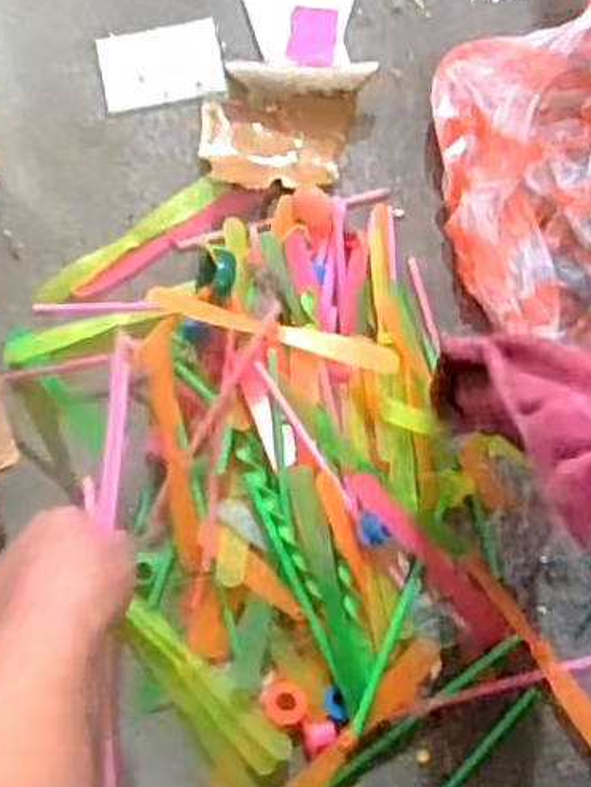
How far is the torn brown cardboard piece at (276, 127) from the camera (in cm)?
72.9
